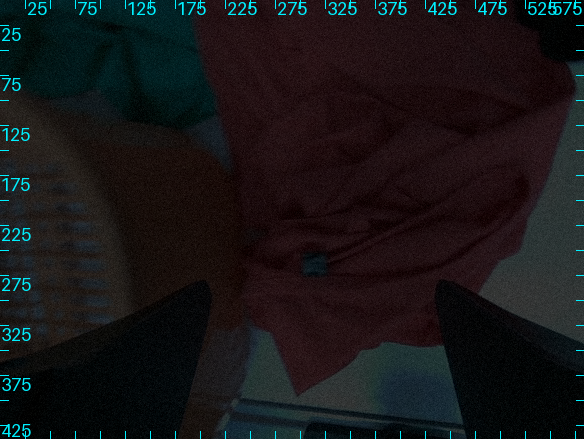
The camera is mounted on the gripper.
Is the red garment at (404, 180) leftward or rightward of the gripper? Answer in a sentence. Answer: Aligning the TCP with the red garment at (404, 180) requires a shift to the right.
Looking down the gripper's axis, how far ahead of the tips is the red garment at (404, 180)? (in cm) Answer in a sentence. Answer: Along the gripper's pointing direction, the red garment at (404, 180) lies ahead of the fingertips by 8.8 cm.
